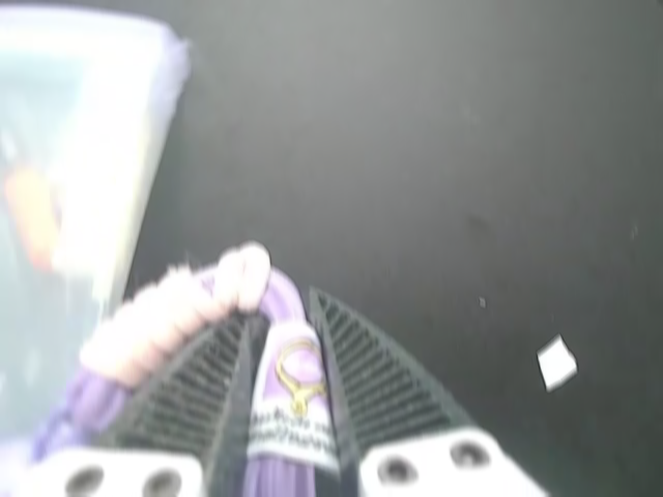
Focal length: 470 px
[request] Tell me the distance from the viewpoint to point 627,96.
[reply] 32.0 centimeters.
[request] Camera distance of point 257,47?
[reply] 26.9 centimeters.
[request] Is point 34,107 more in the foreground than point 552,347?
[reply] Yes.
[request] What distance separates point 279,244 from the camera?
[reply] 25.1 centimeters.
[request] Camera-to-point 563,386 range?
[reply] 27.4 centimeters.
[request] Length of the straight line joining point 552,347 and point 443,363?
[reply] 7.0 centimeters.
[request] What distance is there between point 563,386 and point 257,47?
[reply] 26.4 centimeters.
